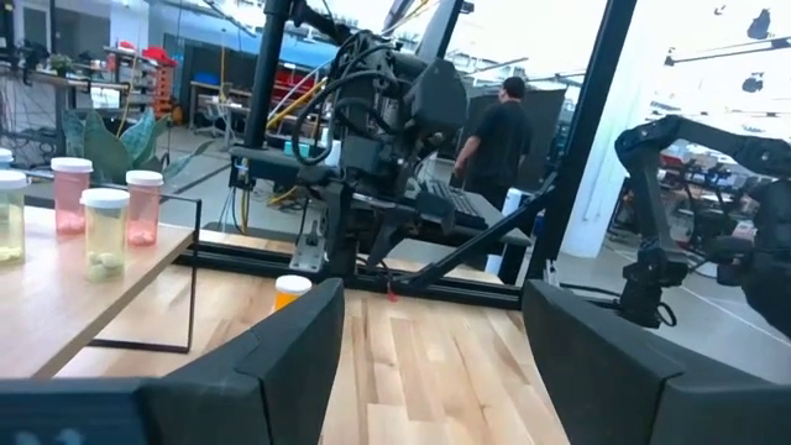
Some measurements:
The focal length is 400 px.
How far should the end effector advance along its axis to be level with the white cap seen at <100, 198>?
About 161 millimetres
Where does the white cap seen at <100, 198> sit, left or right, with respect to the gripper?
Left
